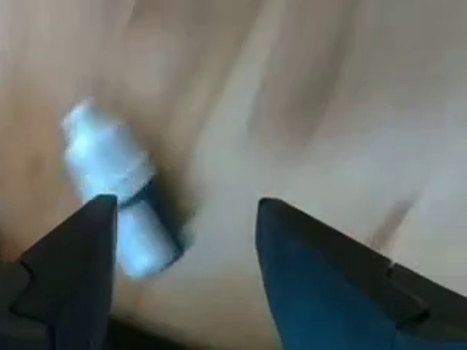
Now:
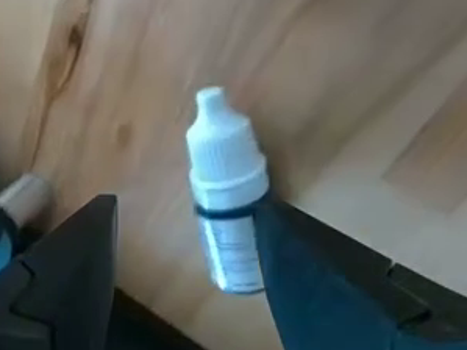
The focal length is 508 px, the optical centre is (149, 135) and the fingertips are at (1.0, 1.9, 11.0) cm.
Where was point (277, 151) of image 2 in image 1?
[155, 136]
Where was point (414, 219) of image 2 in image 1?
[281, 162]
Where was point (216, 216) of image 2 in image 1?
[123, 206]
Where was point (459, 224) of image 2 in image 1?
[315, 158]
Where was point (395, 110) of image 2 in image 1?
[232, 79]
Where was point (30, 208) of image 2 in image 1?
out of view
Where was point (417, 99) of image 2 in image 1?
[245, 67]
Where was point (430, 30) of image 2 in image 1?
[232, 14]
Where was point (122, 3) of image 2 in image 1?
out of view
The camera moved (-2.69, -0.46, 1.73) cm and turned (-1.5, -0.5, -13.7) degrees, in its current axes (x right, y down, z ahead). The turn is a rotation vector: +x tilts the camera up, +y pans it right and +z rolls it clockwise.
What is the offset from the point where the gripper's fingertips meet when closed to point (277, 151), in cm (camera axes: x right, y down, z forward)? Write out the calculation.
Same point in image 1: (155, 136)
Lens distortion: small
Without the rotation = (155, 136) rotated by (1.5, 0.5, 13.7) degrees = (161, 125)
Shift in x = 161 - 277 = -116 px
Pixels from centre = 161 - 149 = 12 px
Depth = (focal length * move right - pixels from centre * move ahead) / shift = (508 * (-2.69) - 12 * 1.73) / (-116) = (-1366.52 - 20.76) / (-116) = -1387.28 / (-116) = 12.0 cm
Right of the camera = (x - centre x) * depth / focal length = (277 - 149) * 12.0 / 508 = 3.0 cm
Down from the camera = (y - centre y) * depth / focal length = (151 - 135) * 12.0 / 508 = 0.4 cm
From the fingertips = (right, down, depth) - fingertips = (3.0, 0.4, 12.0) - (1.0, 1.9, 11.0) = (2.0, -1.5, 1.0) cm
If I closed now, would that point be between the fingertips? no
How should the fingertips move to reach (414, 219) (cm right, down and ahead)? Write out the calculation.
Same point in image 1: (281, 162)
Lens distortion: small
Without the rotation = (281, 162) rotated by (1.5, 0.5, 13.7) degrees = (277, 180)
Shift in x = 277 - 414 = -137 px
Pixels from centre = 277 - 149 = 128 px
Depth = (focal length * move right - pixels from centre * move ahead) / shift = (508 * (-2.69) - 128 * 1.73) / (-137) = (-1366.52 - 221.44) / (-137) = -1587.96 / (-137) = 11.6 cm
Right of the camera = (x - centre x) * depth / focal length = (414 - 149) * 11.6 / 508 = 6.1 cm
Down from the camera = (y - centre y) * depth / focal length = (219 - 135) * 11.6 / 508 = 1.9 cm
From the fingertips = (right, down, depth) - fingertips = (6.1, 1.9, 11.6) - (1.0, 1.9, 11.0) = (5.1, 0.0, 0.6) cm
If I closed now, would that point be between the fingertips? no
